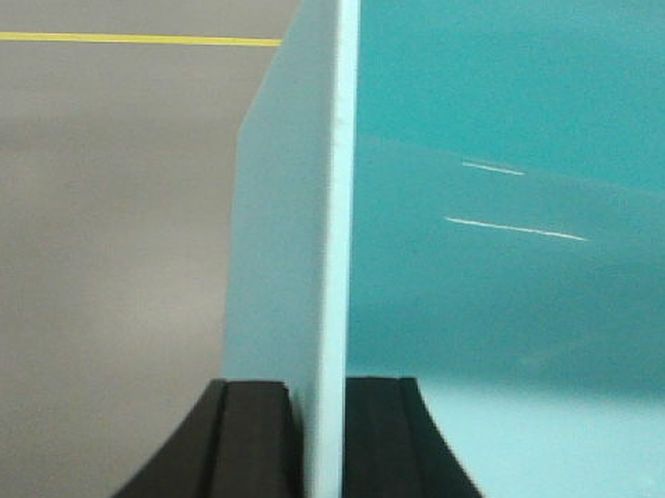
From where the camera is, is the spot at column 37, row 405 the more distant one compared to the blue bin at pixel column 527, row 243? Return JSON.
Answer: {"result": true}
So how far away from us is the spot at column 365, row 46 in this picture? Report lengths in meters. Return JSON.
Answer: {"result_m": 0.215}
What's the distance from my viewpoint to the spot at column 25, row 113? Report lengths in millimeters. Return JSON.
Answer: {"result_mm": 1806}
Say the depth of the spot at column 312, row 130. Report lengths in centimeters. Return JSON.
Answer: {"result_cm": 15.1}
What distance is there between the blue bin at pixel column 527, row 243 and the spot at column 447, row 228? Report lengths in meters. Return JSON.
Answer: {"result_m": 0.030}
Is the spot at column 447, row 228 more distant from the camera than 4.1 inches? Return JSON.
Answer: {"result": true}
